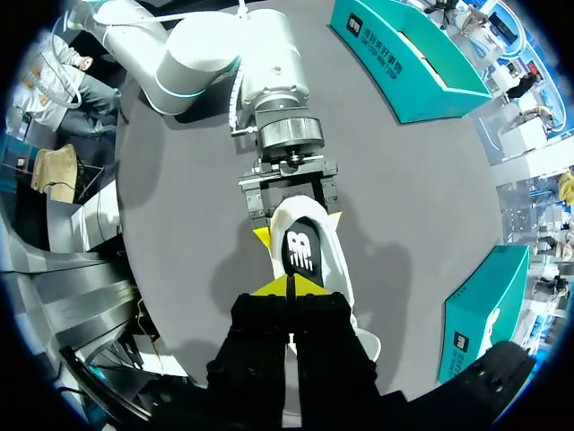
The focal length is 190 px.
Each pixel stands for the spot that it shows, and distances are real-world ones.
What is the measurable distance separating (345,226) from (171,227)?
29.5cm

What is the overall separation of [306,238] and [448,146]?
1.351ft

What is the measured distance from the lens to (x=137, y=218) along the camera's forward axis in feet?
0.917

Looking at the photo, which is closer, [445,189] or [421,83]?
[421,83]

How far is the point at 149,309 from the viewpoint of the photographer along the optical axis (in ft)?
0.863

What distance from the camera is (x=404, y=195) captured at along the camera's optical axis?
1.002 feet

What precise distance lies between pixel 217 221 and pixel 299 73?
0.251 meters

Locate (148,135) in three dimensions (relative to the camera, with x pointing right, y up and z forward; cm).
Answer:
(-29.9, 15.1, 29.5)

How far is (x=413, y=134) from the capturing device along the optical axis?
0.320 m

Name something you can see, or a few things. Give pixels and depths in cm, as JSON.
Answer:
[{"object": "dark insole", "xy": [303, 247], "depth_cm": 24.9}]

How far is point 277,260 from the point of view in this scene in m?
0.205

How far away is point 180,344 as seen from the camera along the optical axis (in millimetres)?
260

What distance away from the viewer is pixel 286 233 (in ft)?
0.805

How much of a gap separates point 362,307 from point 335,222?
17.0cm

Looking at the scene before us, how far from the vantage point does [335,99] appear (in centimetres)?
31.9

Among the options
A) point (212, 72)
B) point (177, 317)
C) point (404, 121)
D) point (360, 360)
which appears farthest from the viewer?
point (404, 121)

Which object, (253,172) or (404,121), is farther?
(404,121)

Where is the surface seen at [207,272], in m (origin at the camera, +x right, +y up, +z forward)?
(-0.137, -0.107, 0.279)
